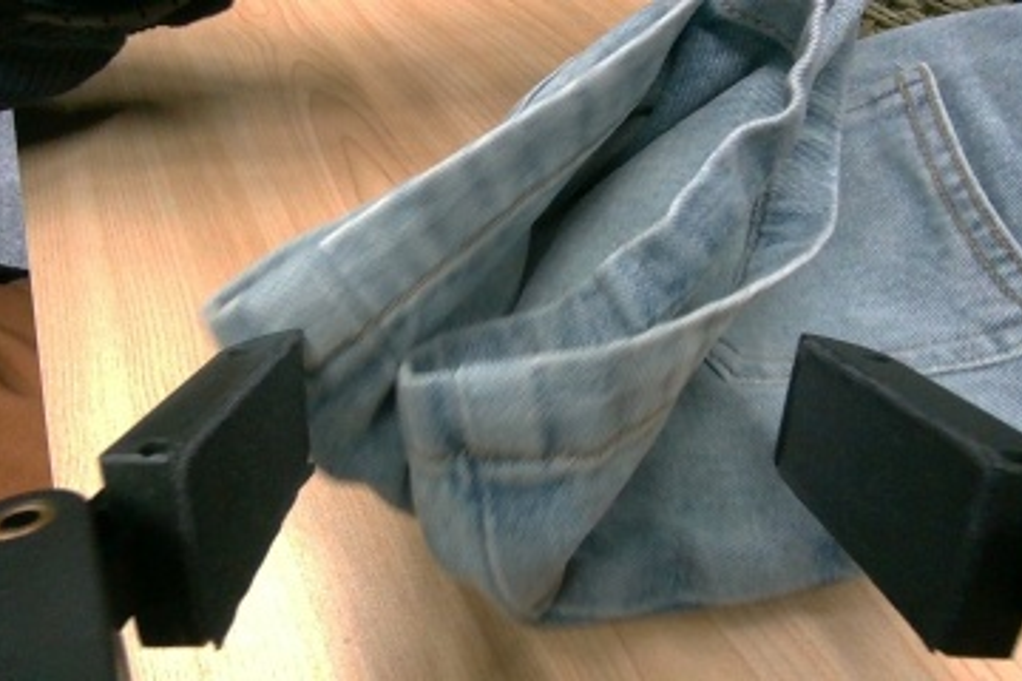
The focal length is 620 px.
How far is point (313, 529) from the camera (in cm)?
16.1
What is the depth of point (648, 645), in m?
0.143
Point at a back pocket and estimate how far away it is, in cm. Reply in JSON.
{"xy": [924, 288], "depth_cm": 18.3}
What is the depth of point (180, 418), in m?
0.070
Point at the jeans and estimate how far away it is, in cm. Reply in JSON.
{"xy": [569, 404], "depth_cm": 9.0}
